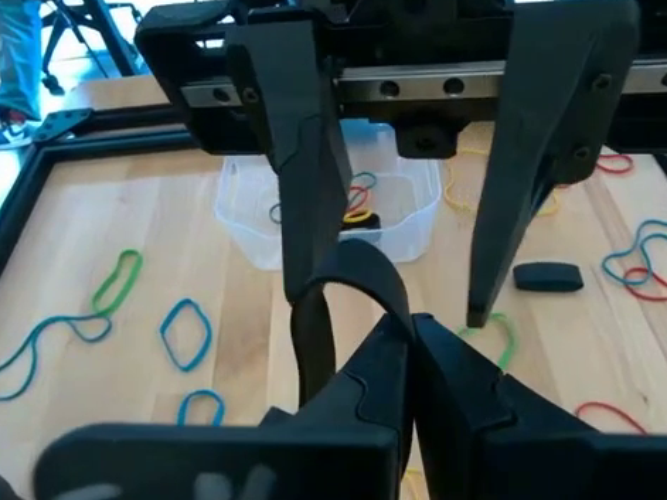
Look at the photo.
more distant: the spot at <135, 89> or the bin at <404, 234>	spot at <135, 89>
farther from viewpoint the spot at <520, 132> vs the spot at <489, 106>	spot at <489, 106>
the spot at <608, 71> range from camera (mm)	112
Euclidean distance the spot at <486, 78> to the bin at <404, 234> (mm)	271
